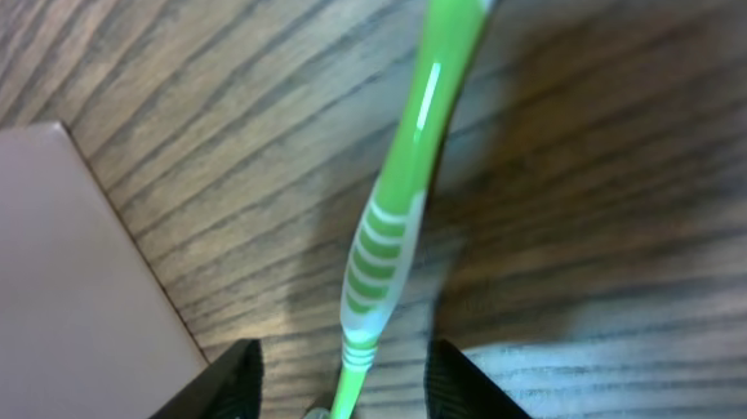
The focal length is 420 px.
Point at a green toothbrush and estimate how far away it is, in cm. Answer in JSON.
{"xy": [382, 252], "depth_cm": 8.6}
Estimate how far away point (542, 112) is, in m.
0.07
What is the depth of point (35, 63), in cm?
11.2
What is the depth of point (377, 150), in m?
0.09
